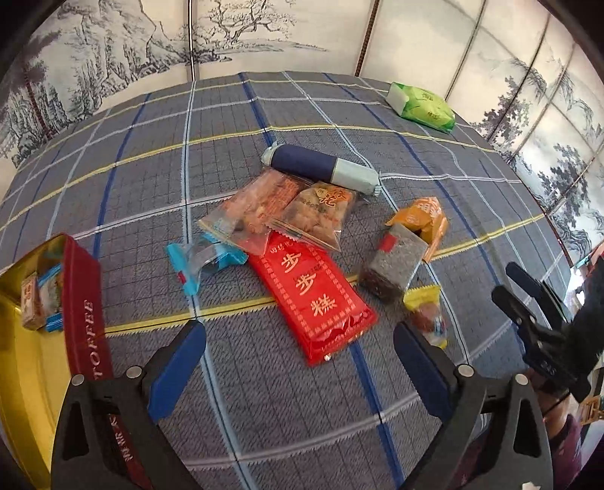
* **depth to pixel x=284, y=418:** 12.8 cm.
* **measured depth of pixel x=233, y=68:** 46.3 cm.
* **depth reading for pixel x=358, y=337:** 16.1 cm.
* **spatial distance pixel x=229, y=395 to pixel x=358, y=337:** 10.1 cm.
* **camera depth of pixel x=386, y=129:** 32.4 cm.
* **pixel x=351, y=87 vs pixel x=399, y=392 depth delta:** 27.4 cm.
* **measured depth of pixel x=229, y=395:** 13.1 cm.
